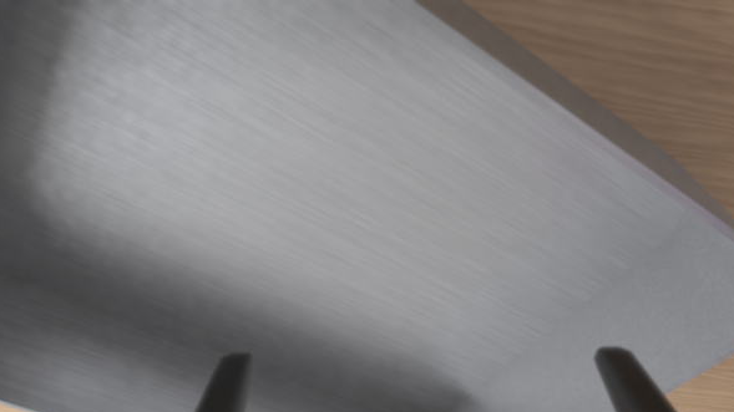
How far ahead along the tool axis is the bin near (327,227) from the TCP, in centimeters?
11.7 centimeters
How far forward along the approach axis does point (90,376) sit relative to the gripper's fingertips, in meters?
0.083 meters
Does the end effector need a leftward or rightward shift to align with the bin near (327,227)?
Left
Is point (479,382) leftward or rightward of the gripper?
Right
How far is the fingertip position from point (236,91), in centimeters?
13.1 centimeters
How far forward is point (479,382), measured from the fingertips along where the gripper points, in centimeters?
11.6 centimeters
